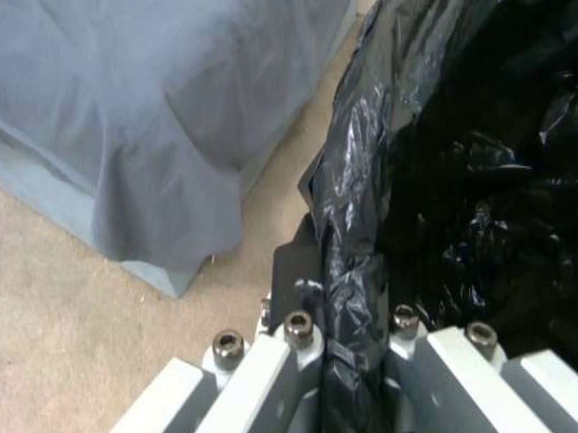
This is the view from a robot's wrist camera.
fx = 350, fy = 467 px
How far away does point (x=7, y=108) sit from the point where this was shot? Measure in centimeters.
39.8 cm from the camera.
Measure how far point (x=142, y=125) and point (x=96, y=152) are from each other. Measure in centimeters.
Looks like 5.7 cm.
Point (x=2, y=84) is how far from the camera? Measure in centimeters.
Depth: 38.5 cm.
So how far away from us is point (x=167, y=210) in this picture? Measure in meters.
Roughly 0.395 m from the viewpoint.
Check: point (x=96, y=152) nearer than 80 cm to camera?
Yes.
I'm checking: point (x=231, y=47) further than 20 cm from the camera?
Yes.
